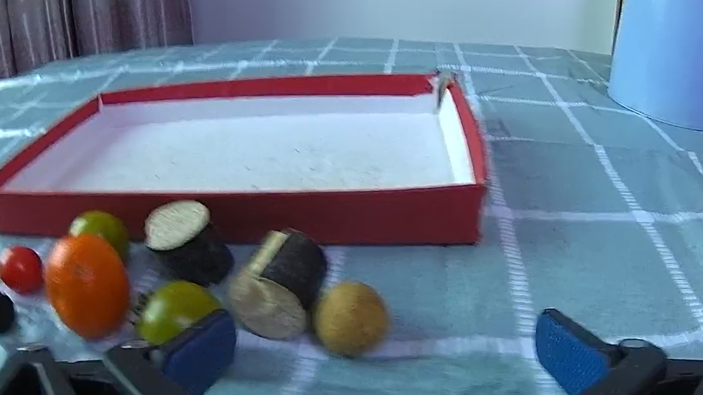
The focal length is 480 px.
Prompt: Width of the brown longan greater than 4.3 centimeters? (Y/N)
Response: N

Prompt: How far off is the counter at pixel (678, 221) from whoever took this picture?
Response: Around 26.1 centimeters

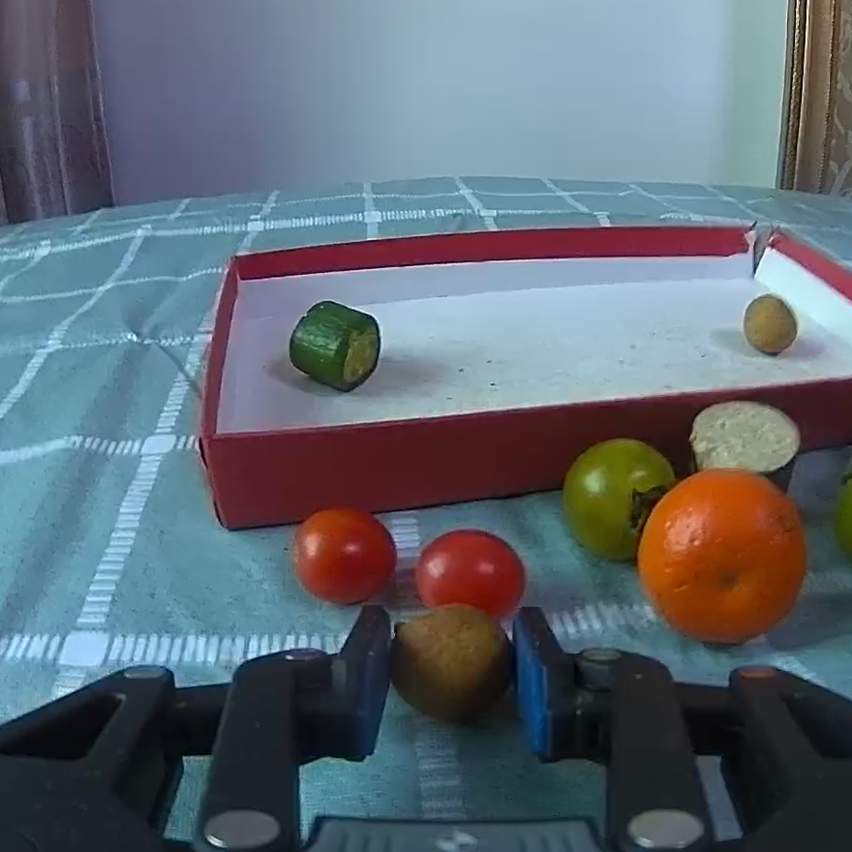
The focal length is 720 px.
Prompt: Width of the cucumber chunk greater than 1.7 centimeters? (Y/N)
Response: Y

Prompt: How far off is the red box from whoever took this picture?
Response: Around 21.2 centimeters

